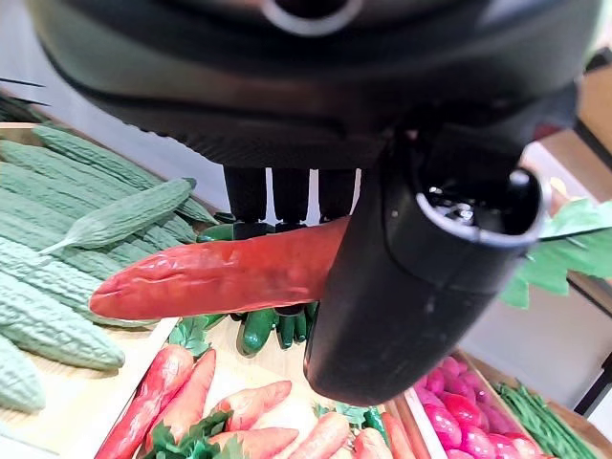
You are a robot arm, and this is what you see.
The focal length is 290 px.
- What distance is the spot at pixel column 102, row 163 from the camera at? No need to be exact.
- Roughly 52 cm.
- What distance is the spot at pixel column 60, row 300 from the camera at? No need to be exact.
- Roughly 27 cm.
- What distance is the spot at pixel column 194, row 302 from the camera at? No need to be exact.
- Roughly 10 cm.
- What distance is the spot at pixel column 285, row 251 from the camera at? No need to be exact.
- Roughly 10 cm.
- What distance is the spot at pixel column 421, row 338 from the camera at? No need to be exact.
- Roughly 6 cm.
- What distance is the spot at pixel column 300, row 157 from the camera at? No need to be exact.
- Roughly 7 cm.
